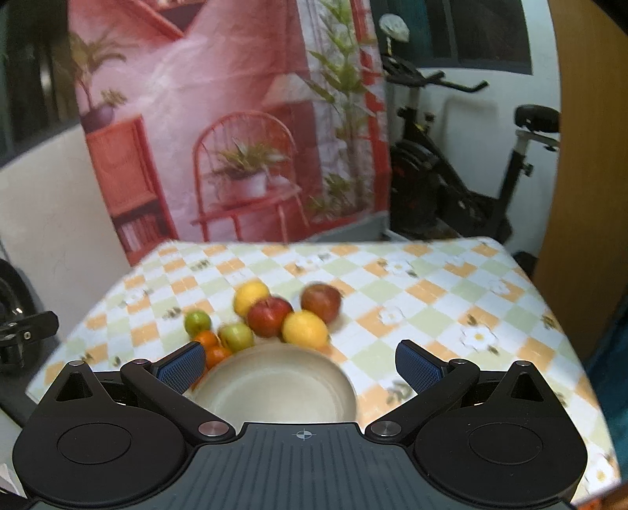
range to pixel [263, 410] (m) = 0.319
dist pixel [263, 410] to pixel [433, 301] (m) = 0.309
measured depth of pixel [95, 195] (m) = 1.006
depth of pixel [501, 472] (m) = 0.035
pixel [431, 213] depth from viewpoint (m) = 1.323
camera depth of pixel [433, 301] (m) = 0.439
